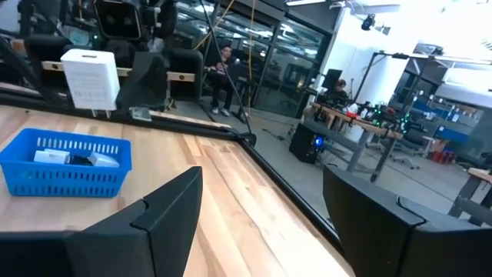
the white charger block at (89, 65) lateral displacement relative to the gripper (cm): left: 13.5
Up or down in image to aim the jaws at the blue tray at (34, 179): down
left/right shift for the blue tray (cm): left: 28.8
camera depth of the blue tray (cm): 32.6
vertical error from the gripper axis to the white charger block at (89, 65), wrist view (cm): up: 3.9
